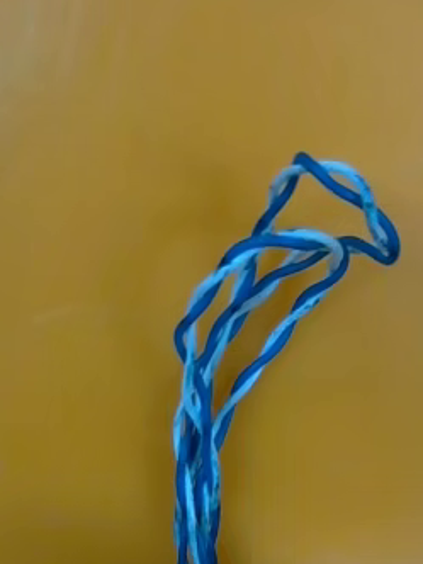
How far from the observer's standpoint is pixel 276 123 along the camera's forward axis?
0.286ft

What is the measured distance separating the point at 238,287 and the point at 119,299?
1.6 cm

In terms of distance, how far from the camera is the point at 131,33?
86mm

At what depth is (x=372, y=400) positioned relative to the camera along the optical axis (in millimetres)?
93

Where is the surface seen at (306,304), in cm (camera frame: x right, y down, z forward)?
(1.3, 0.3, 9.1)

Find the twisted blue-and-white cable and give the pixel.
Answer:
[243, 369]

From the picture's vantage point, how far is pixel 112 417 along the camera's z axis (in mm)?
93

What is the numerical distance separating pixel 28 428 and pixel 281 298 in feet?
0.131

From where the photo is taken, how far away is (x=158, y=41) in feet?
0.282

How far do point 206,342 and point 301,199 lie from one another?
0.023 metres

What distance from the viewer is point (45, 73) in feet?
0.283

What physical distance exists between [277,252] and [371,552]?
0.047 m

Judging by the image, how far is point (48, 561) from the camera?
0.317 feet

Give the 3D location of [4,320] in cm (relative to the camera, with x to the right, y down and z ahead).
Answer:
(-2.8, 0.5, 9.1)

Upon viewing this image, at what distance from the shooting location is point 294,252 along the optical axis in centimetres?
8.9
